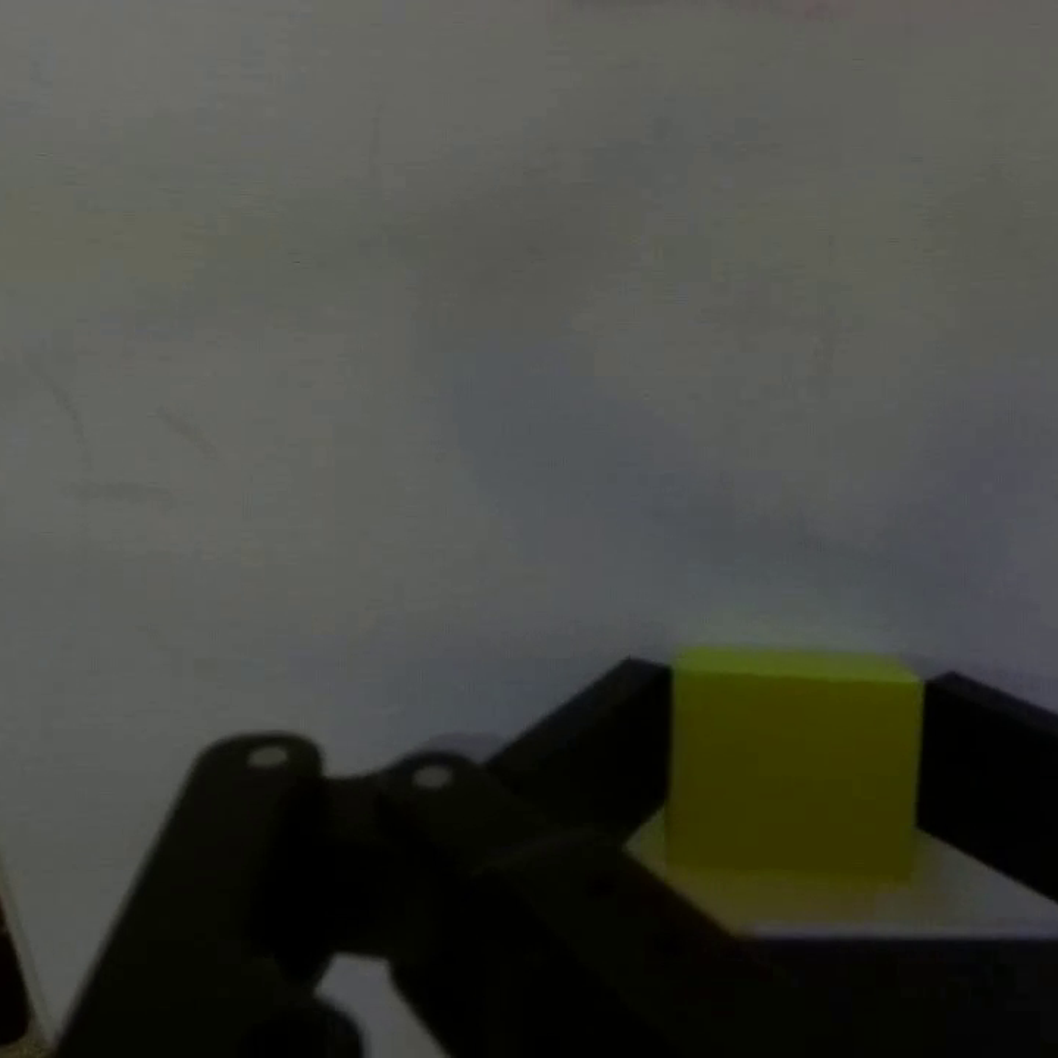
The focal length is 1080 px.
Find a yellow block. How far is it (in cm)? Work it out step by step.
Pixel: (797, 772)
Edges: (669, 765), (919, 778)
Size in the image = √((919 - 669)² + (778 - 765)²) = 250 px
Actual size ≈ 3.3 cm
Depth = focal length · actual size / size in the image = 1080 · 3.3 / 250 = 14.3 cm
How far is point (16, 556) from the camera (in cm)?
16.0
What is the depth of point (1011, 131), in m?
0.149
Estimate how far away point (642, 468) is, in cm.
15.4
